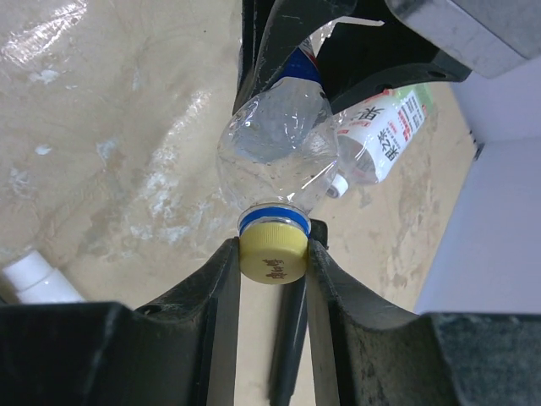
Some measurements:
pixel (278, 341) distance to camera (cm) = 41
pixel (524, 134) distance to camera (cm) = 74
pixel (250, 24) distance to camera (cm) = 18
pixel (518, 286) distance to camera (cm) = 56
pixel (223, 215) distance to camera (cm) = 37
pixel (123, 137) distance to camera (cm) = 30
